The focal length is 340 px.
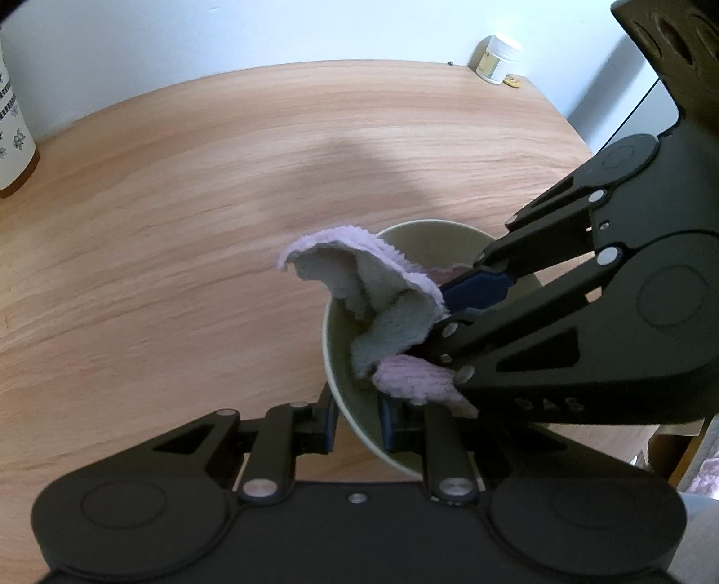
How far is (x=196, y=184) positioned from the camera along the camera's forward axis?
0.688ft

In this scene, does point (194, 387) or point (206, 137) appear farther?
point (206, 137)

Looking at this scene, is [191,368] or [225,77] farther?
[225,77]

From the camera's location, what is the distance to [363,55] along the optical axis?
30.4 centimetres

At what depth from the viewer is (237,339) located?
0.18 metres

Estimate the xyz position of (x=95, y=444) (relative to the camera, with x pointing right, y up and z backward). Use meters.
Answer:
(-0.149, -0.079, -0.137)

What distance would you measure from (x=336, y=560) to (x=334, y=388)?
0.07m

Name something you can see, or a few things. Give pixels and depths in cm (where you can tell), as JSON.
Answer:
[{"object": "patterned cup", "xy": [11, 112]}, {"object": "cloth", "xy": [359, 279]}, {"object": "wooden table", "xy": [179, 224], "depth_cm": 19.6}, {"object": "small white jar", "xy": [499, 59], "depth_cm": 30.8}, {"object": "pale green bowl", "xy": [343, 399]}]

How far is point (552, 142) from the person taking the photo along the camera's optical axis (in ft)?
1.07

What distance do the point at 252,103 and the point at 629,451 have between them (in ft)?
1.48

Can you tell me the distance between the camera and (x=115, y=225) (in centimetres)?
18.6

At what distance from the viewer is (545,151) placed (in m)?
0.31

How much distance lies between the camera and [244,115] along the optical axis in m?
0.24

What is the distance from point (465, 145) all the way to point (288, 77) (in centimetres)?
18.6

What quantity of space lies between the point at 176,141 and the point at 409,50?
283mm

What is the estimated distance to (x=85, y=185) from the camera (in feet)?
0.63

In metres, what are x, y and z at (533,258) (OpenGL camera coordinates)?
(0.079, 0.022, -0.136)

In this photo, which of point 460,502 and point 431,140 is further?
point 431,140
